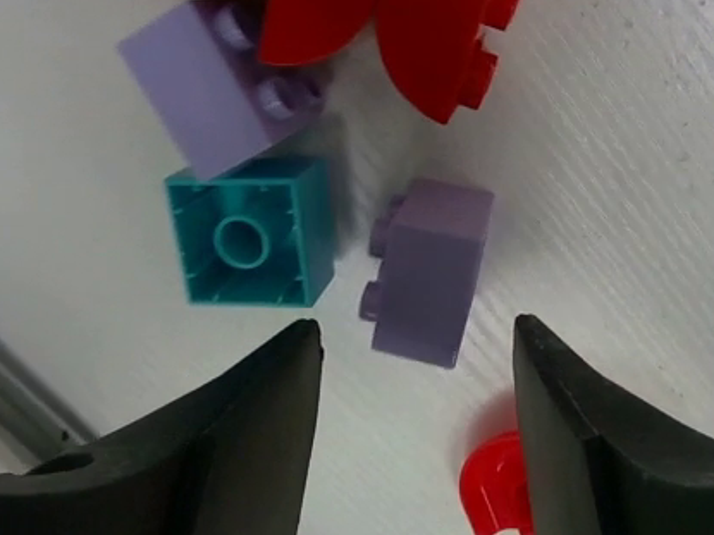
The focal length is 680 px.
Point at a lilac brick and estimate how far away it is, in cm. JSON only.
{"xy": [434, 265], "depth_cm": 14.4}
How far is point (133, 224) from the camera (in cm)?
18.5
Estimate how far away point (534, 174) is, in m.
0.162
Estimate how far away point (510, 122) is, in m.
0.158
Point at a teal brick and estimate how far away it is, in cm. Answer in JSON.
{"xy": [248, 236], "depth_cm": 16.3}
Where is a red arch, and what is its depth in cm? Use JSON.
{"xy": [492, 501], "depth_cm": 18.8}
